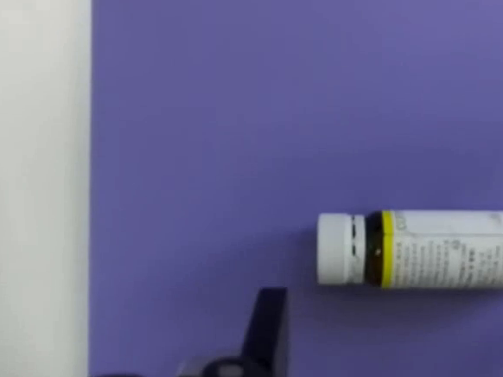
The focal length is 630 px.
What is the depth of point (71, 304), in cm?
21.7
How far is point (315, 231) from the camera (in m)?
0.212
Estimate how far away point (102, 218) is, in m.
0.209
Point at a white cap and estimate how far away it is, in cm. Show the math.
Pixel: (342, 248)
Opposite edges: (341, 214), (341, 284)
Apparent span = 284 - 214 = 70 px
Real span ≈ 2.1 cm
Depth = focal length · real span / apparent span = 630 · 2.1 / 70 = 18.9 cm
